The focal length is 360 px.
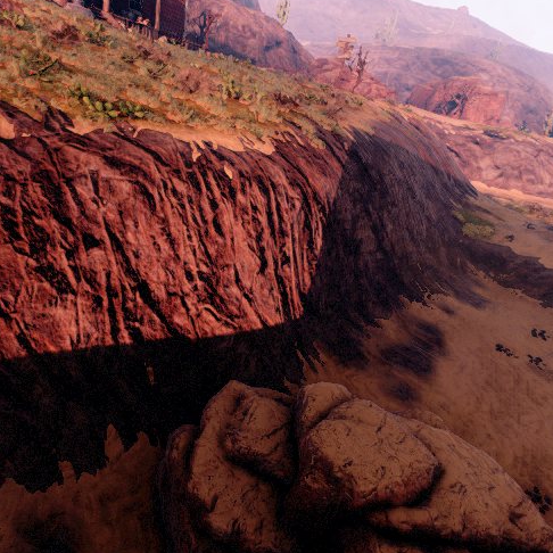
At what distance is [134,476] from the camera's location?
227 inches

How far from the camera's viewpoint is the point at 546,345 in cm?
1218

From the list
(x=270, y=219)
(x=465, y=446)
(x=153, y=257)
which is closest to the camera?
(x=465, y=446)

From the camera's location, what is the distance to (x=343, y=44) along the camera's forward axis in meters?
22.6

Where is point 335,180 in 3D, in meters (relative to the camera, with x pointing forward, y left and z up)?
(10.76, -1.75, 2.92)

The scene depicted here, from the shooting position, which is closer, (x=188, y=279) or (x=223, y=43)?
(x=188, y=279)

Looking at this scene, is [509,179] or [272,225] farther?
[509,179]

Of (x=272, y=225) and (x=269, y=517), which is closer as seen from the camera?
(x=269, y=517)

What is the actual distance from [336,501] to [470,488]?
6.19ft

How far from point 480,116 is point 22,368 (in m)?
50.5

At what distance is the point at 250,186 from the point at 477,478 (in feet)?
21.2

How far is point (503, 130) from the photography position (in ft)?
117

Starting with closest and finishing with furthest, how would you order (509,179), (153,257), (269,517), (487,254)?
(269,517) < (153,257) < (487,254) < (509,179)

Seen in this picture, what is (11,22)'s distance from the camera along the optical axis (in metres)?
9.70

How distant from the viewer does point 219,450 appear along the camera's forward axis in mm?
4826

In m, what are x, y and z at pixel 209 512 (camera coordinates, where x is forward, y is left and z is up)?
(4.27, 0.74, -2.59)

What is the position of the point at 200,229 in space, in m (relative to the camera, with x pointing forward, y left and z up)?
(7.36, 1.55, 0.99)

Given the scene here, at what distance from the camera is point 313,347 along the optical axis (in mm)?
9056

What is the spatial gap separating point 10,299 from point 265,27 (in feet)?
143

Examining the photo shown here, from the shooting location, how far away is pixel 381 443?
4.83 metres

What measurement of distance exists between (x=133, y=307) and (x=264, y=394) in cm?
276

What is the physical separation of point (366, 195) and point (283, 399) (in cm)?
822

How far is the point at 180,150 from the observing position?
745 centimetres
